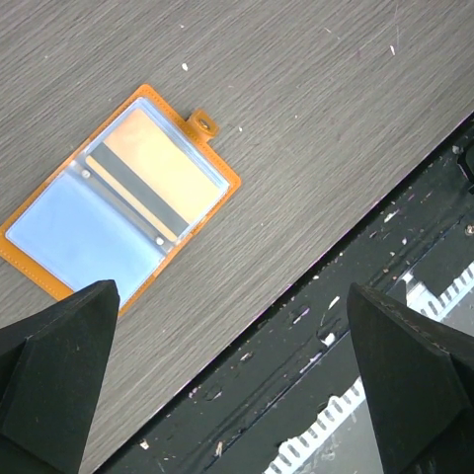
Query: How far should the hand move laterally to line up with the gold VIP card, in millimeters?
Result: Should be 75 millimetres left.
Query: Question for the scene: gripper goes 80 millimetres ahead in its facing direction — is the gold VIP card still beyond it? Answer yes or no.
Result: Yes
